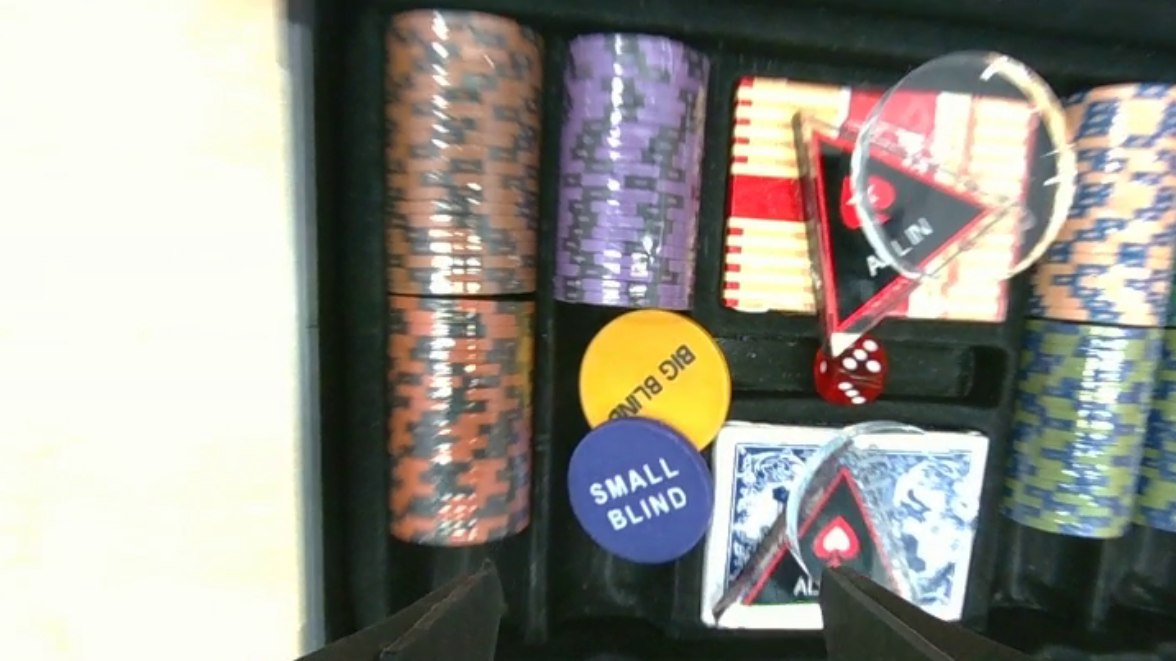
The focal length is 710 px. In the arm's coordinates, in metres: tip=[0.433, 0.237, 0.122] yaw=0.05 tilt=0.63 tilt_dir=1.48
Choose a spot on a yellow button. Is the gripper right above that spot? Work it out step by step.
Yellow button: at (656, 376)
Spot straight below the gripper: (634, 490)
Gap right in the picture ≈ 0.007 m
Gap up in the picture ≈ 0.036 m
Picture right, in the arm's axes = (cos(yaw), sin(yaw)) = (cos(0.05), sin(0.05)) = (0.999, 0.050)
Picture up, in the arm's axes = (-sin(yaw), cos(yaw)) = (-0.050, 0.999)
Move = gap right × picture right + gap up × picture up = 0.007 × (0.999, 0.050) + 0.036 × (-0.050, 0.999) = (0.005, 0.036) m
Goal = tip + move = (0.433, 0.237) + (0.005, 0.036) = (0.438, 0.273) m
Distance to move = √(0.005² + 0.036²) = 0.036 m
Lined up (within 0.02 m)? 0.036 ≥ 0.02, so no
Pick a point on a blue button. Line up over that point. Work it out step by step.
Blue button: at (637, 469)
Spot straight below the gripper: (634, 490)
Gap right in the picture ≈ 0.000 m
Gap up in the picture ≈ 0.007 m
Picture right, in the arm's axes = (cos(yaw), sin(yaw)) = (cos(0.05), sin(0.05)) = (0.999, 0.050)
Picture up, in the arm's axes = (-sin(yaw), cos(yaw)) = (-0.050, 0.999)
Move = gap right × picture right + gap up × picture up = 0.000 × (0.999, 0.050) + 0.007 × (-0.050, 0.999) = (0.000, 0.007) m
Goal = tip + move = (0.433, 0.237) + (0.000, 0.007) = (0.433, 0.244) m
Distance to move = √(0.000² + 0.007²) = 0.007 m
Lined up to begin with (within 0.02 m)? 0.007 < 0.02, so yes
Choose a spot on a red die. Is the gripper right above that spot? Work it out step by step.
Red die: at (850, 379)
Spot straight below the gripper: (634, 490)
Gap right in the picture ≈ 0.066 m
Gap up in the picture ≈ 0.035 m
Picture right, in the arm's axes = (cos(yaw), sin(yaw)) = (cos(0.05), sin(0.05)) = (0.999, 0.050)
Picture up, in the arm's axes = (-sin(yaw), cos(yaw)) = (-0.050, 0.999)
Move = gap right × picture right + gap up × picture up = 0.066 × (0.999, 0.050) + 0.035 × (-0.050, 0.999) = (0.064, 0.038) m
Goal = tip + move = (0.433, 0.237) + (0.064, 0.038) = (0.497, 0.275) m
Distance to move = √(0.064² + 0.038²) = 0.074 m
Lined up (within 0.02 m)? 0.074 ≥ 0.02, so no
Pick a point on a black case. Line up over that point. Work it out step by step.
Black case: at (1163, 612)
Spot straight below the gripper: (634, 490)
Gap right in the picture ≈ 0.198 m
Gap up in the picture ≈ -0.056 m
Picture right, in the arm's axes = (cos(yaw), sin(yaw)) = (cos(0.05), sin(0.05)) = (0.999, 0.050)
Picture up, in the arm's axes = (-sin(yaw), cos(yaw)) = (-0.050, 0.999)
Move = gap right × picture right + gap up × picture up = 0.198 × (0.999, 0.050) + (-0.056) × (-0.050, 0.999) = (0.201, -0.046) m
Goal = tip + move = (0.433, 0.237) + (0.201, -0.046) = (0.634, 0.191) m
Distance to move = √(0.201² + (-0.046)²) = 0.206 m
Lined up to begin with (within 0.02 m)? 0.206 ≥ 0.02, so no
